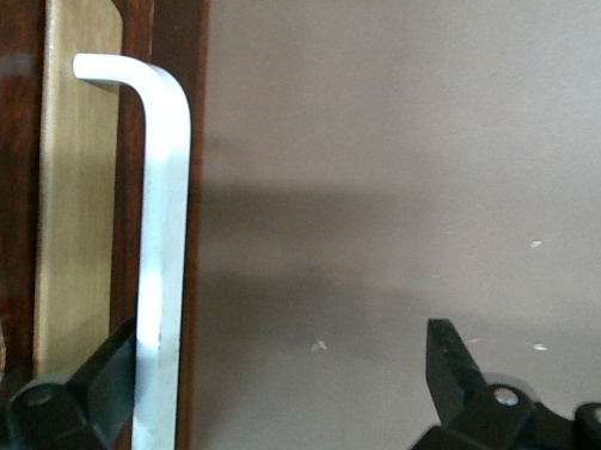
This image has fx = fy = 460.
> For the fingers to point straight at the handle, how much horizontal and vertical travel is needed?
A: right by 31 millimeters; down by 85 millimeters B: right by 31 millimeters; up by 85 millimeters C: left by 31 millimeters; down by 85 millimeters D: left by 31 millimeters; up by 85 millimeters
D
